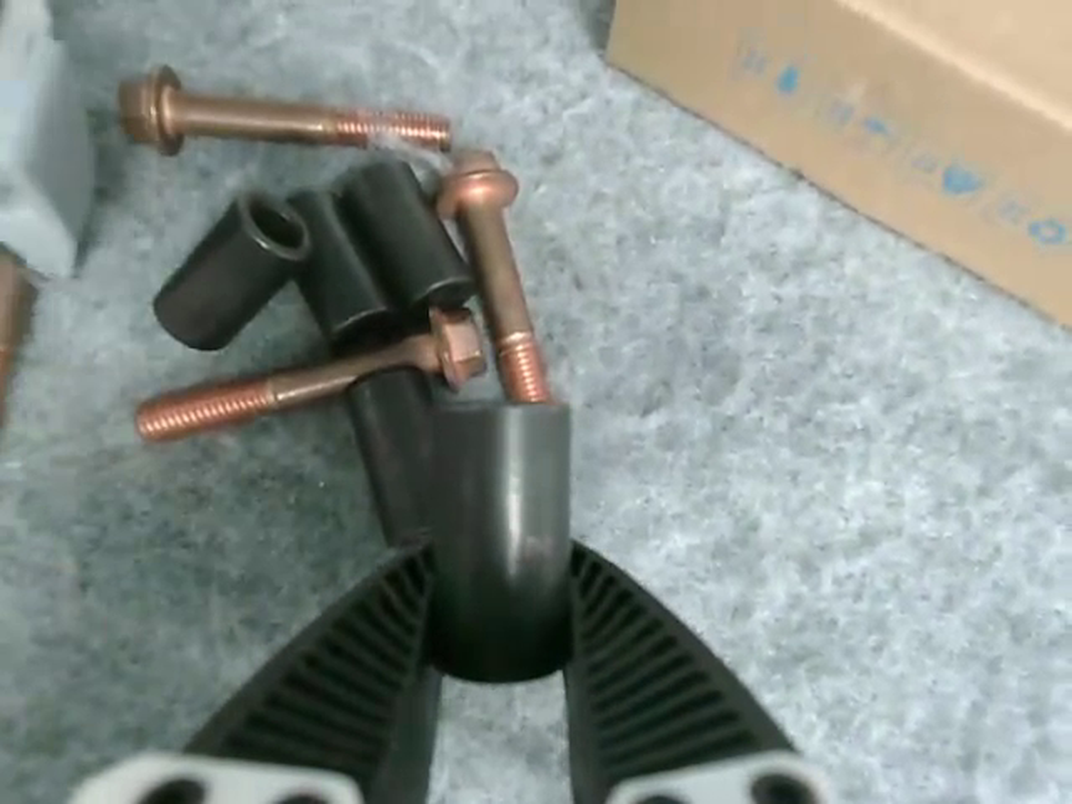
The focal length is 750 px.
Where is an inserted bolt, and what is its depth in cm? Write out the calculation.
Position in the image: (453, 352)
Edges: (143, 404), (479, 343)
Apparent size = √((479 − 143)² + (404 − 343)²) = 341 px
Real size ≈ 7.1 cm
Depth = focal length × real size / apparent size = 750 × 7.1 / 341 = 15.6 cm
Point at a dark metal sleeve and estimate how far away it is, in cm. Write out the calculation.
Position in the image: (258, 243)
Edges: (177, 341), (290, 207)
Apparent size = √((290 − 177)² + (341 − 207)²) = 175 px
Real size ≈ 3.7 cm
Depth = focal length × real size / apparent size = 750 × 3.7 / 175 = 15.9 cm
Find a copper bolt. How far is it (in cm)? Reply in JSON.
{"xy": [161, 113], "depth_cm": 17.2}
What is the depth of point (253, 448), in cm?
16.4
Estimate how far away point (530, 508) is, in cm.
10.6
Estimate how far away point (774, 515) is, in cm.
16.9
